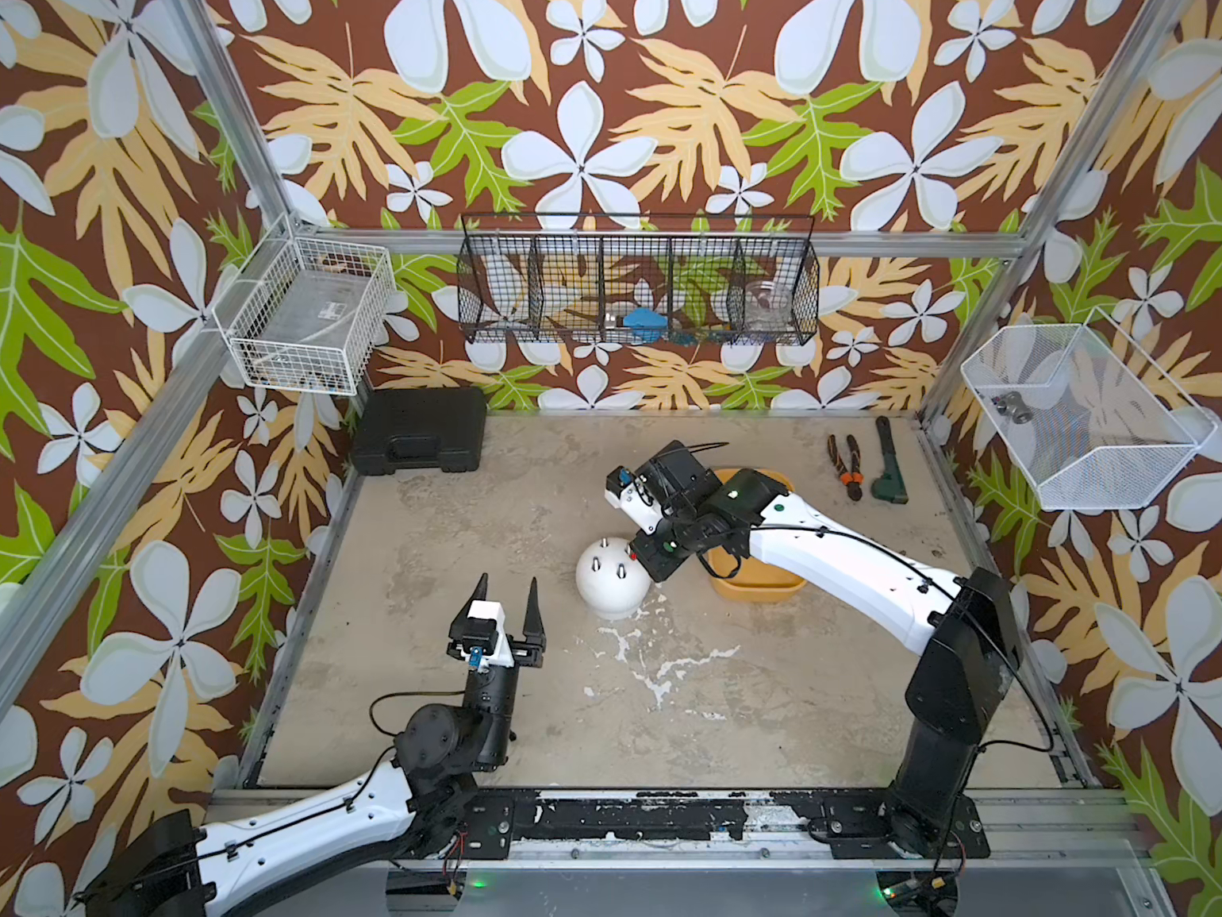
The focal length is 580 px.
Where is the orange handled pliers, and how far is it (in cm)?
(853, 479), 110.8 cm
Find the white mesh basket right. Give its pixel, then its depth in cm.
(1041, 385), 91.6 cm
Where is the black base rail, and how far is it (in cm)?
(848, 824), 75.4 cm
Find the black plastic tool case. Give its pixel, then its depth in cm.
(426, 429), 120.6 cm
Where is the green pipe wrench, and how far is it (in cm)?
(890, 486), 110.2 cm
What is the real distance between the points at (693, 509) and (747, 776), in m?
0.43
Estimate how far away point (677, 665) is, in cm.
89.4
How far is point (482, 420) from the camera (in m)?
1.20
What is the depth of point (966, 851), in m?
0.73
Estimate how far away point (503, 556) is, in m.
1.02
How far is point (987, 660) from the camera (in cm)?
49.8
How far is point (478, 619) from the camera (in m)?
0.59
